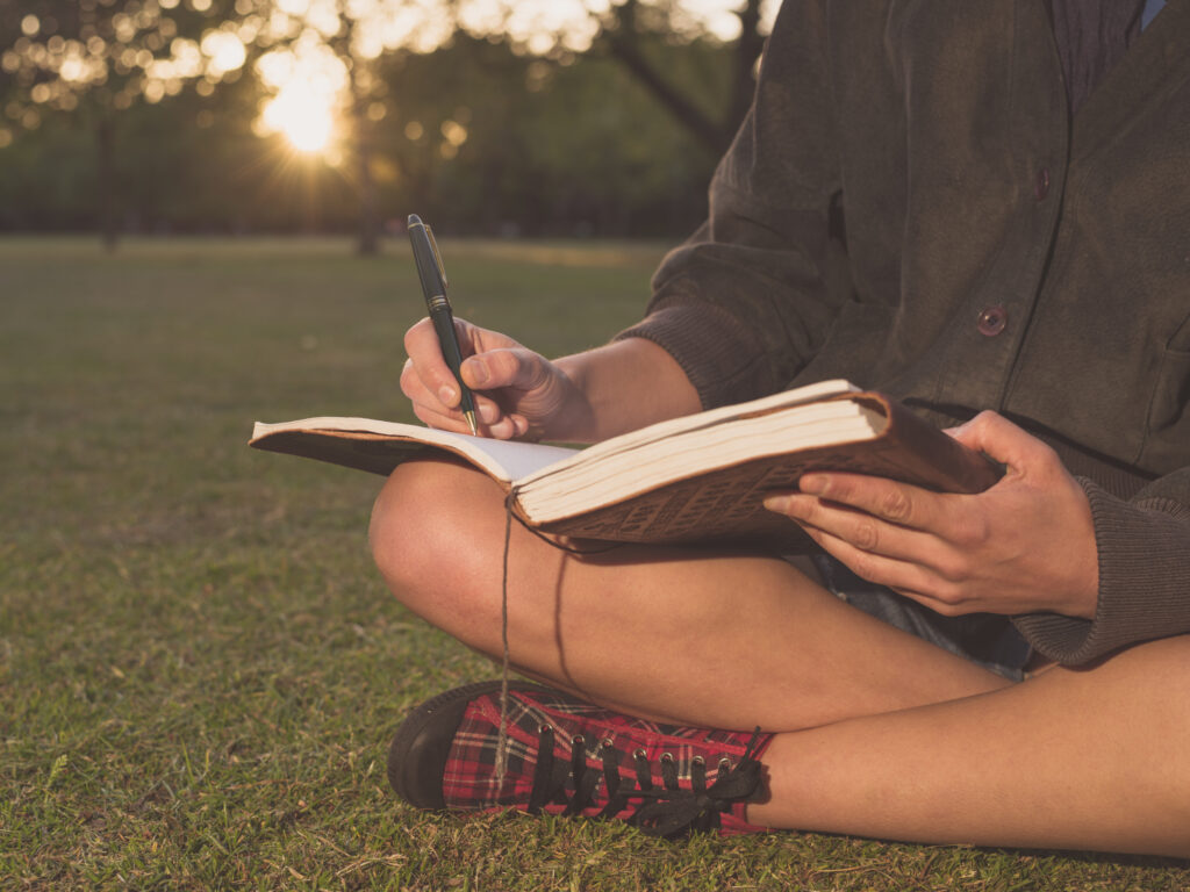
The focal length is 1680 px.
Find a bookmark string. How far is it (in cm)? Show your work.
Position in the image: (503, 644)
Endpoints: (499, 793), (513, 487)
Span in pixels = sqrt((513 - 499)**2 + (793 - 487)**2) = 306 px
Physical span ~ 13.7 cm
Depth = focal length * physical span / span in pixels = 1680 * 13.7 / 306 = 75.2 cm
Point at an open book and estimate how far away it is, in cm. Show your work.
Position in the image: (672, 464)
Endpoints: (255, 446), (987, 464)
Span in pixels = sqrt((987 - 255)**2 + (464 - 446)**2) = 732 px
Physical span ~ 26.7 cm
Depth = focal length * physical span / span in pixels = 1680 * 26.7 / 732 = 61.3 cm
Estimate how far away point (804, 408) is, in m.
0.58
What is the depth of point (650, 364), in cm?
84.6
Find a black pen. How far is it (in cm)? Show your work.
Position in the image: (439, 307)
Endpoints: (413, 214), (478, 436)
Span in pixels = sqrt((478 - 413)**2 + (436 - 214)**2) = 231 px
Physical span ~ 11.0 cm
Depth = focal length * physical span / span in pixels = 1680 * 11.0 / 231 = 80.0 cm
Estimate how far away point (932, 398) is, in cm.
77.0
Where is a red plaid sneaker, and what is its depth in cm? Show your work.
Position in the image: (574, 760)
Endpoints: (395, 742), (759, 785)
Span in pixels = sqrt((759 - 395)**2 + (785 - 742)**2) = 367 px
Physical span ~ 16.6 cm
Depth = focal length * physical span / span in pixels = 1680 * 16.6 / 367 = 76.0 cm
